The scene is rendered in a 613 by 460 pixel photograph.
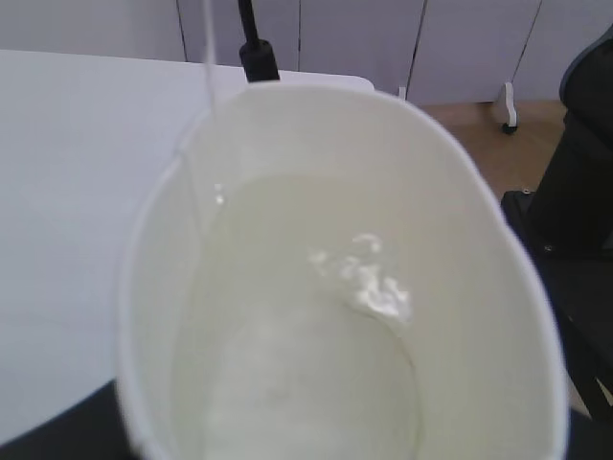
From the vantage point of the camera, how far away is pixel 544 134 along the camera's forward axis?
2.03m

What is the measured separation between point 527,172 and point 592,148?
1.64 metres

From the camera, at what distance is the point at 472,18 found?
69.80 inches

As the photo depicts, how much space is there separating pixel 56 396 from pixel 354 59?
5.479ft

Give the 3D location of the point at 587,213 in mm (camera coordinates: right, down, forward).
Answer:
(233, -1, 395)

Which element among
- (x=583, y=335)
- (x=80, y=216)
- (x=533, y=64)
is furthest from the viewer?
(x=533, y=64)

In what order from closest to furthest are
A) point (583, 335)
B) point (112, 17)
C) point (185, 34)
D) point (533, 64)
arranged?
point (583, 335) → point (112, 17) → point (185, 34) → point (533, 64)

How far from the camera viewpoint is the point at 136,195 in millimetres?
472

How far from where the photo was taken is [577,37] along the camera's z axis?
1935 millimetres

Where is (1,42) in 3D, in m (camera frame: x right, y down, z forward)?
(-0.511, -0.287, 0.794)

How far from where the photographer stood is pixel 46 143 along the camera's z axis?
20.90 inches

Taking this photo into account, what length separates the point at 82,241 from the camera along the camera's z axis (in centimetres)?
43.0

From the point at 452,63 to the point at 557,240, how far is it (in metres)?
1.65

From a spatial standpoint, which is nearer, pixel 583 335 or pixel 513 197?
pixel 583 335

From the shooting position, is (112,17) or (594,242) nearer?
(594,242)

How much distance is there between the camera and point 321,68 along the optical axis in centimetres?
179.3

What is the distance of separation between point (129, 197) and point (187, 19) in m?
1.22

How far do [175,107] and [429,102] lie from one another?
1638mm

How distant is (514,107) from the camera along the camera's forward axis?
2.16 m

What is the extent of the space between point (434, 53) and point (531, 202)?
1561 millimetres

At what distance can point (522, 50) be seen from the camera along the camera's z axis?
192.8cm

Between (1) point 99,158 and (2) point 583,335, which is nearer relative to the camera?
(2) point 583,335

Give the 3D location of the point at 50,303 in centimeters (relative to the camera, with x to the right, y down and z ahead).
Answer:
(-20.6, 7.1, 38.2)
